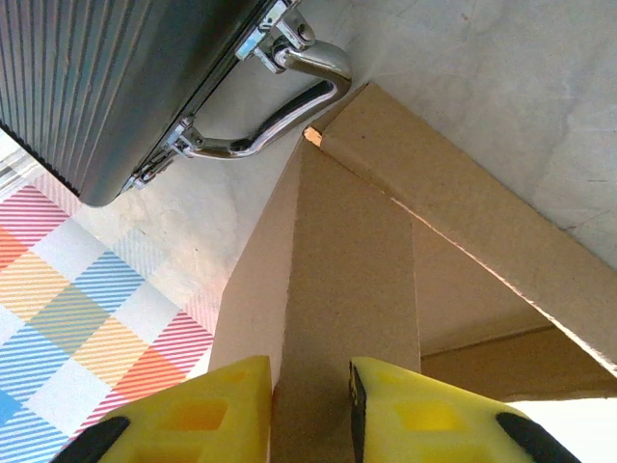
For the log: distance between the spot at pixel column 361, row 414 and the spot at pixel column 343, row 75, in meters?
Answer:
Best guess: 0.112 meters.
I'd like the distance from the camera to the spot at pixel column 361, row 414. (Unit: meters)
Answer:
Roughly 0.077 meters from the viewpoint.
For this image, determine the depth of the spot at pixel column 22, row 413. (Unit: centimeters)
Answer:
Its depth is about 57.8 centimeters.
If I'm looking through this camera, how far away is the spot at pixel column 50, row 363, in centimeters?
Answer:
61.0 centimeters.
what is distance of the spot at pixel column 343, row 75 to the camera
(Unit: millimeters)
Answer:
Roughly 137 millimeters from the viewpoint.
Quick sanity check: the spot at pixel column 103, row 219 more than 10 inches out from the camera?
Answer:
yep
